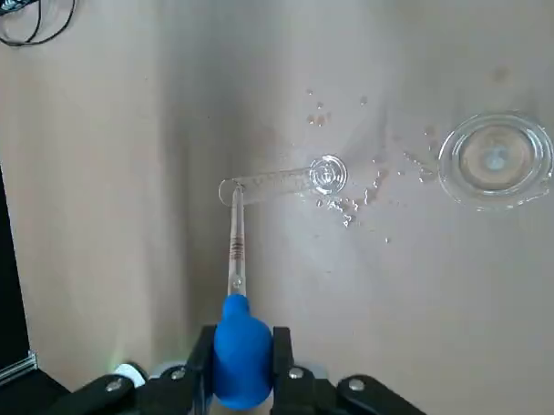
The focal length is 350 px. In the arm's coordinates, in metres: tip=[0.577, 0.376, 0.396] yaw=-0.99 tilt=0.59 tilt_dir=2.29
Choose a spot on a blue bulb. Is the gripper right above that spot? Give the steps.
Blue bulb: pixel (241, 351)
Where the gripper would land: (421, 212)
Gap right in the picture ~ 0.014 m (measured parallel to the ground, though from here the point appears left of the landing spot)
Gap up in the picture ~ 0.011 m (measured parallel to the ground, though from here the point appears below the landing spot)
Picture right, in the arm's axes = (cos(yaw), sin(yaw)) = (cos(-0.99), sin(-0.99)) = (0.549, -0.836)
Picture up, in the arm's axes = (-sin(yaw), cos(yaw)) = (0.836, 0.549)
Move = gap right * picture right + gap up * picture up = 0.014 * (0.549, -0.836) + 0.011 * (0.836, 0.549) = (0.017, -0.006) m
Target = tip + move = (0.577, 0.376) + (0.017, -0.006) = (0.594, 0.370) m
Length of the move = sqrt(0.017**2 + (-0.006)**2) = 0.018 m
Lined up (within 0.02 m)? 0.018 < 0.02, so yes
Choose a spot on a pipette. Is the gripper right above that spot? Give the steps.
Pipette: pixel (239, 299)
Where the gripper would land: (421, 212)
Gap right in the picture ~ -0.008 m
Gap up in the picture ~ 0.016 m (measured parallel to the ground, though from here the point appears below the landing spot)
Picture right, in the arm's axes = (cos(yaw), sin(yaw)) = (cos(-0.99), sin(-0.99)) = (0.549, -0.836)
Picture up, in the arm's axes = (-sin(yaw), cos(yaw)) = (0.836, 0.549)
Move = gap right * picture right + gap up * picture up = -0.008 * (0.549, -0.836) + 0.016 * (0.836, 0.549) = (0.009, 0.015) m
Target = tip + move = (0.577, 0.376) + (0.009, 0.015) = (0.586, 0.391) m
Length of the move = sqrt(0.009**2 + 0.015**2) = 0.017 m
Lined up (within 0.02 m)? 0.017 < 0.02, so yes
